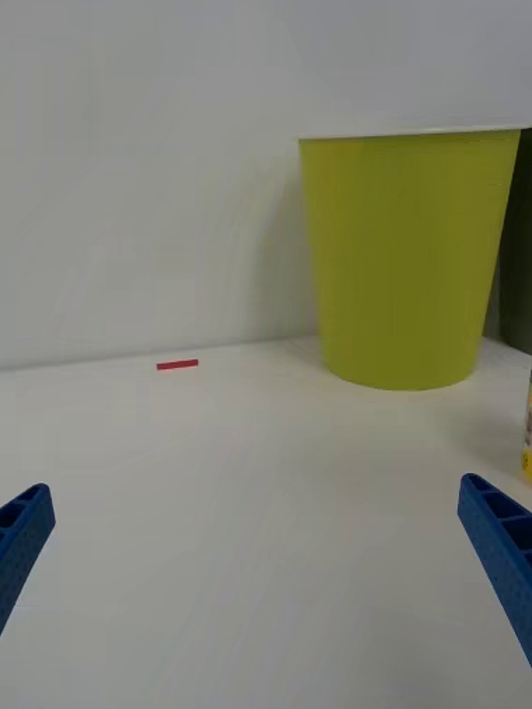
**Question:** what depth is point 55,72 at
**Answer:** about 51.5 cm

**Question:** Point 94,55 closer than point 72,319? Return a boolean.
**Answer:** true

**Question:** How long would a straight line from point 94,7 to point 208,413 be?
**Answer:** about 39.5 cm

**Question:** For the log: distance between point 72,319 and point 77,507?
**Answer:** about 29.0 cm

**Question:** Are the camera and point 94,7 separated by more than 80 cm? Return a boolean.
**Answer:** false

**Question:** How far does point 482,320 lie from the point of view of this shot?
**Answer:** about 52.9 cm

